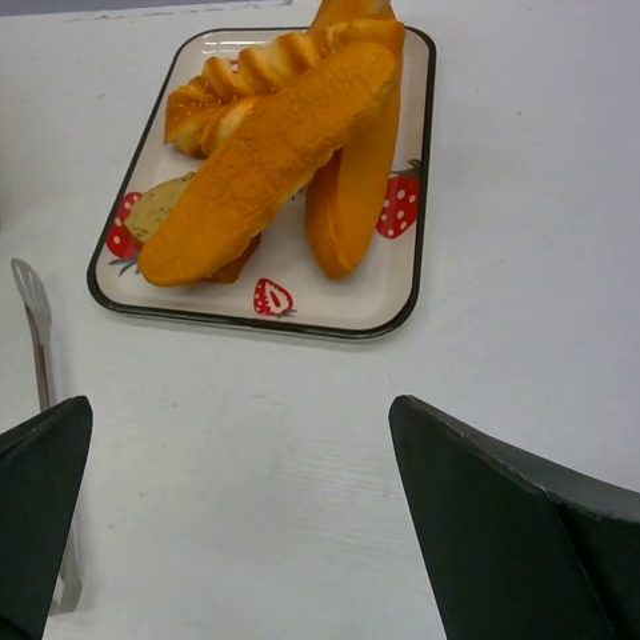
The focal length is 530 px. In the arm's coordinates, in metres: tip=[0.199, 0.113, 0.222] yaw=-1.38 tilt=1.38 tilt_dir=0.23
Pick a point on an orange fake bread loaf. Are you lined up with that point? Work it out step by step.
Orange fake bread loaf: at (294, 127)
Where the gripper would land, going straight down: (302, 514)
Offset right in the image ≈ 0.014 m
Offset up in the image ≈ 0.227 m
Image right, in the arm's axes = (cos(yaw), sin(yaw)) = (cos(-1.38), sin(-1.38)) = (0.190, -0.982)
Image up, in the arm's axes = (-sin(yaw), cos(yaw)) = (0.982, 0.190)
Move = offset right × image right + offset up × image up = 0.014 × (0.190, -0.982) + 0.227 × (0.982, 0.190) = (0.226, 0.029) m
New position = tip + move = (0.199, 0.113) + (0.226, 0.029) = (0.425, 0.142) m
Distance to move = √(0.226² + 0.029²) = 0.228 m
Lined up (within 0.02 m)? 0.228 ≥ 0.02, so no
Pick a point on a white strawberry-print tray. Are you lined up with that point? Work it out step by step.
White strawberry-print tray: at (282, 292)
Where the gripper would land, going straight down: (302, 514)
Offset right in the image ≈ -0.008 m
Offset up in the image ≈ 0.166 m
Image right, in the arm's axes = (cos(yaw), sin(yaw)) = (cos(-1.38), sin(-1.38)) = (0.190, -0.982)
Image up, in the arm's axes = (-sin(yaw), cos(yaw)) = (0.982, 0.190)
Move = offset right × image right + offset up × image up = -0.008 × (0.190, -0.982) + 0.166 × (0.982, 0.190) = (0.161, 0.039) m
New position = tip + move = (0.199, 0.113) + (0.161, 0.039) = (0.360, 0.152) m
Distance to move = √(0.161² + 0.039²) = 0.166 m
Lined up (within 0.02 m)? 0.166 ≥ 0.02, so no
